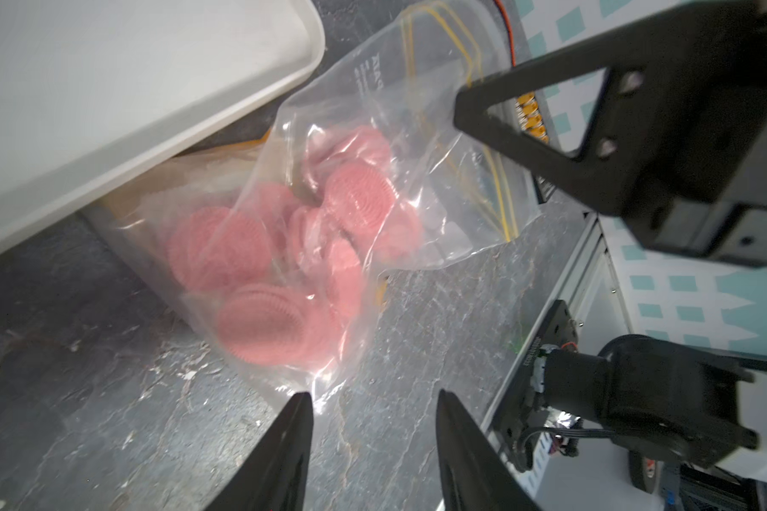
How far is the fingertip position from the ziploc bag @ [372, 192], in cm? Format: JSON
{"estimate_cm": 10.7}

